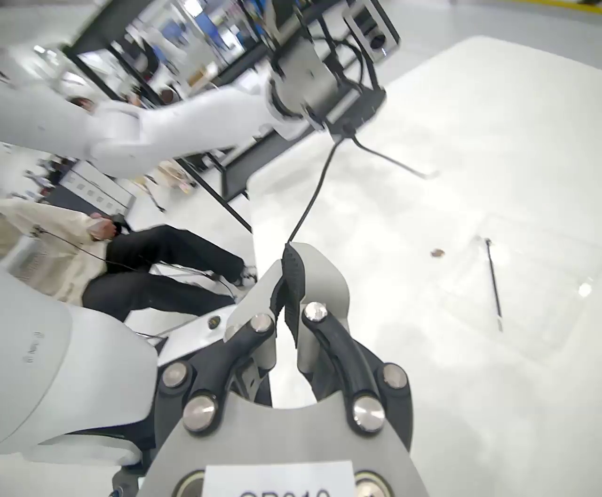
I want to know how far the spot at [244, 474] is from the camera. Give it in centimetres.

5.0

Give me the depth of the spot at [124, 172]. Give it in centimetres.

39.4

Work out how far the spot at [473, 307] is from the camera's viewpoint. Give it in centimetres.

21.2

